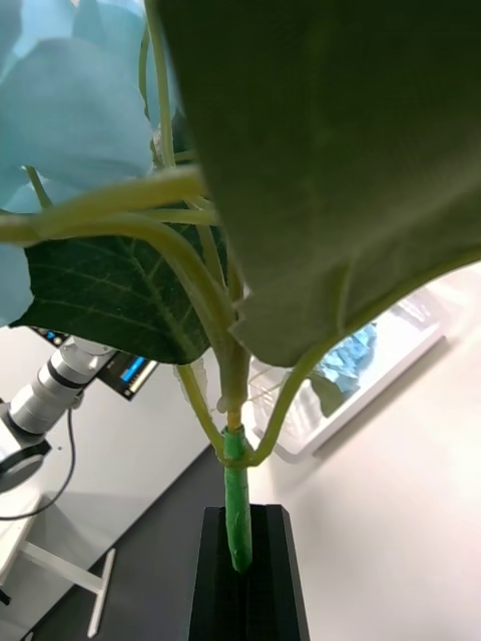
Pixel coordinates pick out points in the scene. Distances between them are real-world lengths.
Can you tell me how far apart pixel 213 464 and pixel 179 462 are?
13.00 inches

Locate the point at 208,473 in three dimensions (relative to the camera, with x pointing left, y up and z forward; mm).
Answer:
(171, -985, 2554)

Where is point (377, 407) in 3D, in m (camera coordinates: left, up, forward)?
(-0.235, -0.141, 0.651)

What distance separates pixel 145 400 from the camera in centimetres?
257.4

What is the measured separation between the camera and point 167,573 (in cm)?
217.9

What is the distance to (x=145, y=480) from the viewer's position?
2791 mm

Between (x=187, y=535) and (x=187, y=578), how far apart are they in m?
0.279

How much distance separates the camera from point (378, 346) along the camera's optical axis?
2.420ft

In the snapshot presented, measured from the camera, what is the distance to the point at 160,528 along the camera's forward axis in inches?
101.40

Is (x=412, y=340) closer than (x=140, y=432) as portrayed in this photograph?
Yes

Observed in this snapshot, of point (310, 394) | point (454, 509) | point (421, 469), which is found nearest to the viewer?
point (454, 509)

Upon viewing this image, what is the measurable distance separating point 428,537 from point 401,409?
0.646ft

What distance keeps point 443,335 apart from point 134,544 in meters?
2.800

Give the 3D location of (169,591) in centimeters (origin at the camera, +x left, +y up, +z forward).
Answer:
(34.5, -142.2, 205.3)

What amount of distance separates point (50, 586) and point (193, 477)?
4.607 feet

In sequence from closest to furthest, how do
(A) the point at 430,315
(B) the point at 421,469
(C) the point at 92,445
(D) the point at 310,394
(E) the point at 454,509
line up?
(E) the point at 454,509 → (B) the point at 421,469 → (A) the point at 430,315 → (D) the point at 310,394 → (C) the point at 92,445

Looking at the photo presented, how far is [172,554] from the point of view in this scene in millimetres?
2270

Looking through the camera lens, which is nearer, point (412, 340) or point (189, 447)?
point (412, 340)

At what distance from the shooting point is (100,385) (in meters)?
2.487

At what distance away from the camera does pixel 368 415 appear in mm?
656

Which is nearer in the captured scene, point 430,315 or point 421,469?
point 421,469

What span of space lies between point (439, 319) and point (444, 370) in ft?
0.254

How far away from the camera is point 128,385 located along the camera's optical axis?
1.965 m
